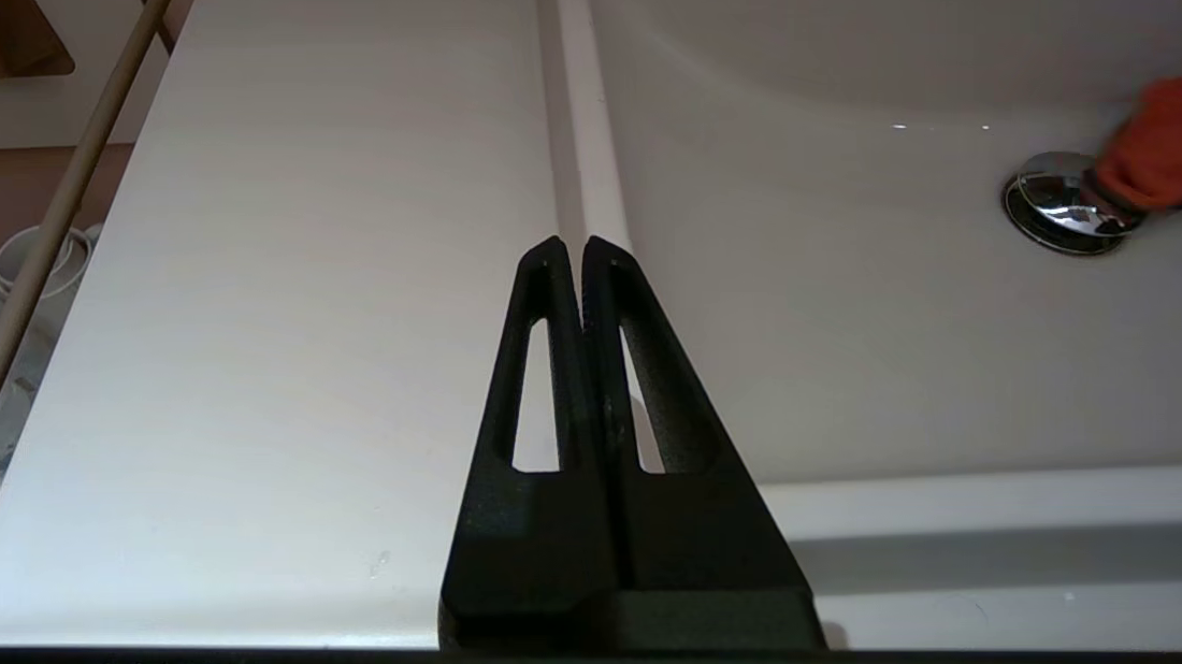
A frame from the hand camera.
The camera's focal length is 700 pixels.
> width of the drain plug in centimetres? If it isn't there, say not visible.
My estimate is 6.8 centimetres.
